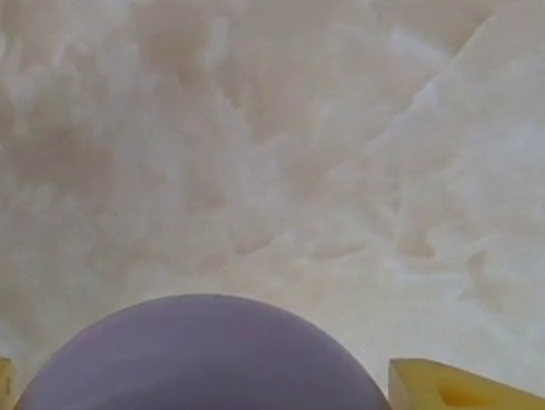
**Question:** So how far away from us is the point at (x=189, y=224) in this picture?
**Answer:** 33.5 cm.

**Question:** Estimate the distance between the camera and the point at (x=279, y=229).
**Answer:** 31.2 cm.

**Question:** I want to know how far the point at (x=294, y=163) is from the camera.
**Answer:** 30.5 cm.

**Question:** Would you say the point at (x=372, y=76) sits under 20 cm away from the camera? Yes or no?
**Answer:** No.

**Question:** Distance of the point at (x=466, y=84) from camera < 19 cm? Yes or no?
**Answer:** No.

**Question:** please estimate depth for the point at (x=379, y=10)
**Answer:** 27.9 cm.

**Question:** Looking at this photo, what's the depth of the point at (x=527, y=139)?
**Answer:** 26.0 cm.

